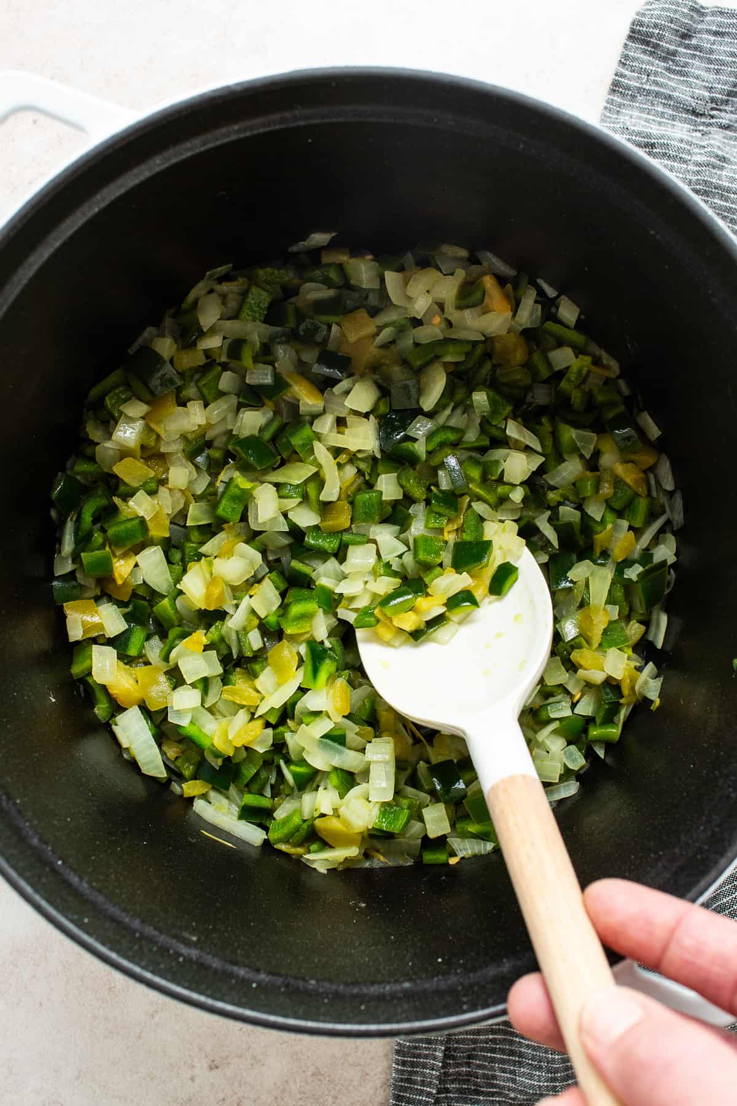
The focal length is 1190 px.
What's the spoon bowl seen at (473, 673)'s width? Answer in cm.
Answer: 5.9 cm
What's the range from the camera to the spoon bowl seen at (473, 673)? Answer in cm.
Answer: 39.0 cm
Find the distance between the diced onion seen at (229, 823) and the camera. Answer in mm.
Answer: 396 mm
